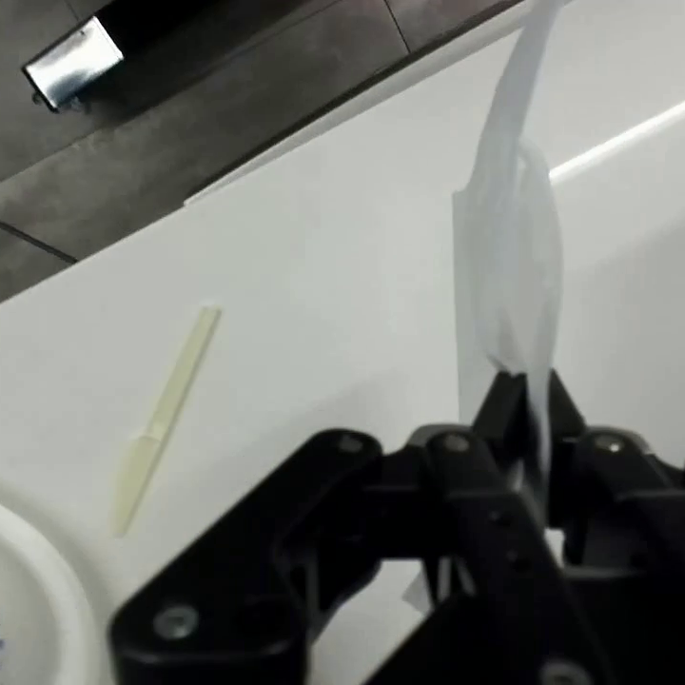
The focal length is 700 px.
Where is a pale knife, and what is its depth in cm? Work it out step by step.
Location: (170, 409)
Endpoints: (112, 527), (207, 306)
Span in pixels = √((207 − 112)² + (527 − 306)²) = 241 px
True span ≈ 14.3 cm
Depth = focal length × true span / span in pixels = 700 × 14.3 / 241 = 41.5 cm
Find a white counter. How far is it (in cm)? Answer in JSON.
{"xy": [334, 285], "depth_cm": 38.6}
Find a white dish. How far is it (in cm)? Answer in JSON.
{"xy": [46, 562], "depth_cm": 39.2}
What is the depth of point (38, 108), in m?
1.125
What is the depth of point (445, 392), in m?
0.404
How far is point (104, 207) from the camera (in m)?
1.168
